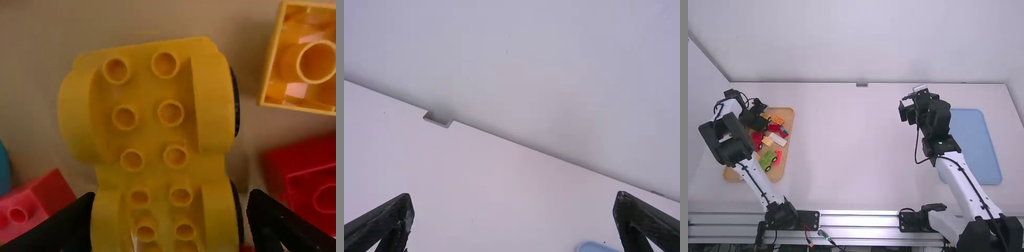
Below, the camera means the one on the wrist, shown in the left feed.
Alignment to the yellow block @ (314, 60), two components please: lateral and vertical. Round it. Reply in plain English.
Translate 5 centimeters right and 6 centimeters up.
